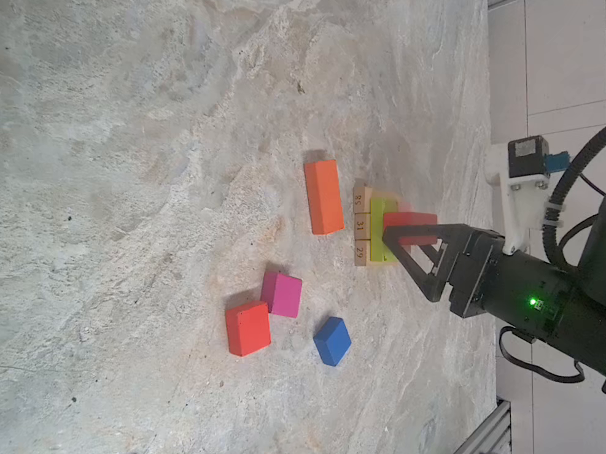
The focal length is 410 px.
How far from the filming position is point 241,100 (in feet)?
1.04

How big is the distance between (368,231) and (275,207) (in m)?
0.12

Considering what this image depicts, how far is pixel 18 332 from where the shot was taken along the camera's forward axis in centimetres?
20.4

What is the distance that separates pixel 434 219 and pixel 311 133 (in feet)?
0.51

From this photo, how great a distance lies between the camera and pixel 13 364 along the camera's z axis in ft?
0.66

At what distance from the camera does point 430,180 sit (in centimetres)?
55.9

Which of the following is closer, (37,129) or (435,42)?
(37,129)

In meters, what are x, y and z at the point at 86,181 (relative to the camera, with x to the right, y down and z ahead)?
(-0.121, -0.023, 0.231)

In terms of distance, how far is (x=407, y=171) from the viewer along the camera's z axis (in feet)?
1.68

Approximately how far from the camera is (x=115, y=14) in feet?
0.81

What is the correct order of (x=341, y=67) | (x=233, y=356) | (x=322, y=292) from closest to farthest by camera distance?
(x=233, y=356), (x=322, y=292), (x=341, y=67)

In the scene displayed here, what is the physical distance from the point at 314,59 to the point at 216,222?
0.595ft

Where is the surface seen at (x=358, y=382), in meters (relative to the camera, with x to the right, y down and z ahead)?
(0.058, 0.152, 0.421)

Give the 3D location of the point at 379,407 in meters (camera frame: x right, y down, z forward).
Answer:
(0.085, 0.188, 0.449)

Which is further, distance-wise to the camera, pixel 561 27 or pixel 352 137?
pixel 561 27

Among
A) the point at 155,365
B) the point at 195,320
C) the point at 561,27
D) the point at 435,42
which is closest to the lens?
the point at 155,365

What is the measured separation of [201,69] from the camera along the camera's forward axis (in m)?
0.29

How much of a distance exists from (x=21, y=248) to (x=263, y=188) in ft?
0.55

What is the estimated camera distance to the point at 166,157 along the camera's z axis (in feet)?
0.88

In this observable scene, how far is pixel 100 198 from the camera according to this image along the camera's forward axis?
0.24 metres

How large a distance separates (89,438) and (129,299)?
0.240 feet

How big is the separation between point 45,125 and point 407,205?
394 millimetres
